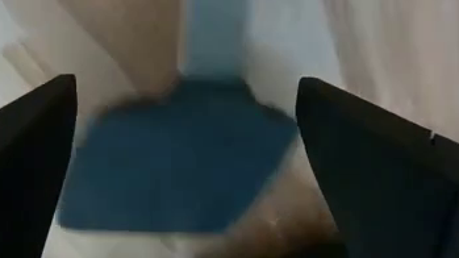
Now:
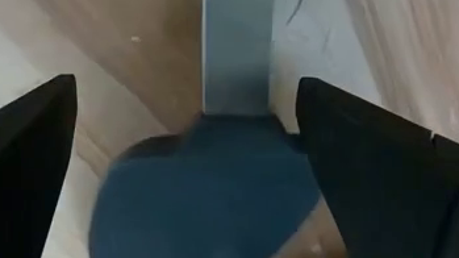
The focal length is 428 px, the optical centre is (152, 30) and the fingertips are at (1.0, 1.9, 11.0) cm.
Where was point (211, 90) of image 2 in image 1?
[190, 58]
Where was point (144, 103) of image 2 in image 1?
[119, 65]
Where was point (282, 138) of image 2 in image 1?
[254, 105]
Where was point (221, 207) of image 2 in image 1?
[188, 163]
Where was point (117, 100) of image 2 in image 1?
[97, 63]
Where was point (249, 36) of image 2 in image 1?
[229, 9]
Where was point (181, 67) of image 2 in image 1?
[159, 30]
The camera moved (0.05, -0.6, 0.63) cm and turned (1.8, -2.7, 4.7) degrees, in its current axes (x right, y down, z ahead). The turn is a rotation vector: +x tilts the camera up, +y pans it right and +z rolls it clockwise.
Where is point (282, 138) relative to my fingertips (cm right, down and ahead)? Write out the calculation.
In image 1: (254, 105)
Lens distortion: small
Corrected for the turn = (254, 105) rotated by (-1.8, 2.7, -4.7) degrees = (283, 110)
Disparity in y = 110 - 138 = -28 px
Pixels from centre = 110 - 30 = 80 px
Depth = (focal length × move down - pixels from centre × move ahead) / disparity = (428 × (-0.6) - 80 × 0.63) / (-28) = (-256.8 - 50.4) / (-28) = -307.2 / (-28) = 11.0 cm
Right of the camera = (x - centre x) × depth / focal length = (282 - 152) × 11.0 / 428 = 3.3 cm
Down from the camera = (y - centre y) × depth / focal length = (138 - 30) × 11.0 / 428 = 2.8 cm
Offset = (right, down, depth) - fingertips = (3.3, 2.8, 11.0) - (1.0, 1.9, 11.0) = (2.3, 0.9, 0.0) cm
Between the fingers? maybe
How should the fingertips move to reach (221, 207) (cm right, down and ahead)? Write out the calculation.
In image 1: (188, 163)
Lens distortion: small
Corrected for the turn = (188, 163) rotated by (-1.8, 2.7, -4.7) degrees = (220, 174)
Disparity in y = 174 - 207 = -33 px
Pixels from centre = 174 - 30 = 144 px
Depth = (focal length × move down - pixels from centre × move ahead) / disparity = (428 × (-0.6) - 144 × 0.63) / (-33) = (-256.8 - 90.72) / (-33) = -347.52 / (-33) = 10.5 cm
Right of the camera = (x - centre x) × depth / focal length = (221 - 152) × 10.5 / 428 = 1.7 cm
Down from the camera = (y - centre y) × depth / focal length = (207 - 30) × 10.5 / 428 = 4.3 cm
Offset = (right, down, depth) - fingertips = (1.7, 4.3, 10.5) - (1.0, 1.9, 11.0) = (0.7, 2.4, -0.5) cm
Between the fingers? no
